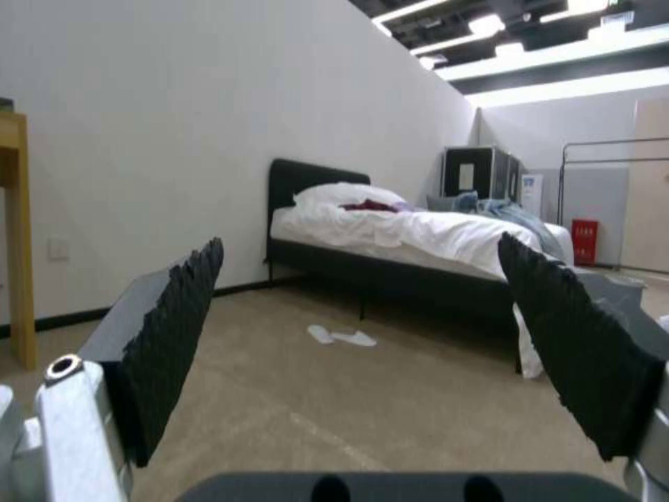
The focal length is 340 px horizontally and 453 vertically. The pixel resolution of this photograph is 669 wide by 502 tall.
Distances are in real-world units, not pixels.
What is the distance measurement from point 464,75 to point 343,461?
851.9cm

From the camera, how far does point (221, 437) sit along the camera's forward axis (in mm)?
1096

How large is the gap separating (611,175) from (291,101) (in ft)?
16.083

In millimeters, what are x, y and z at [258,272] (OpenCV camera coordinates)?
(-646, 136, 2816)

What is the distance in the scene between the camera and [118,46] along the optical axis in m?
1.968

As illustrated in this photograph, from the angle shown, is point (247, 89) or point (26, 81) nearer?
point (26, 81)

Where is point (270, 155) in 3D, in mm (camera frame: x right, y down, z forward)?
(-553, -596, 2847)

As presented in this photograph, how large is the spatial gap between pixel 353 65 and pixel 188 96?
6.285 feet

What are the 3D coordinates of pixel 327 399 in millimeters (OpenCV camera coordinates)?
(-32, 445, 1350)

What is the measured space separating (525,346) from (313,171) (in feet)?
6.944

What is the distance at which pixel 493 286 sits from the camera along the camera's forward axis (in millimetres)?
1731

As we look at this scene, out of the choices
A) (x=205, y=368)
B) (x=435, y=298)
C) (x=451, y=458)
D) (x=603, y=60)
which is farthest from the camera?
(x=603, y=60)

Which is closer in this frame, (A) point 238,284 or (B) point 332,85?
(A) point 238,284

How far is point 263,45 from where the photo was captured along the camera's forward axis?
2.742 m

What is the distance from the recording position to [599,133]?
5.145 meters

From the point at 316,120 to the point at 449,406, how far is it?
244.1 centimetres

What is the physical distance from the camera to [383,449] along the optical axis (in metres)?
1.093

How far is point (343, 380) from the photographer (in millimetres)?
1500

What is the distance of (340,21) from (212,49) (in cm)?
154.6

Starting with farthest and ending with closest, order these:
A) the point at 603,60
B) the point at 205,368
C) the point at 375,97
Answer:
the point at 603,60
the point at 375,97
the point at 205,368

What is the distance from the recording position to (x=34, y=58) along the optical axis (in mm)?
1696

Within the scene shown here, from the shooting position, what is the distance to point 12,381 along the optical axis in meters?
1.320

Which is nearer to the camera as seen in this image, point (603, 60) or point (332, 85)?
point (332, 85)
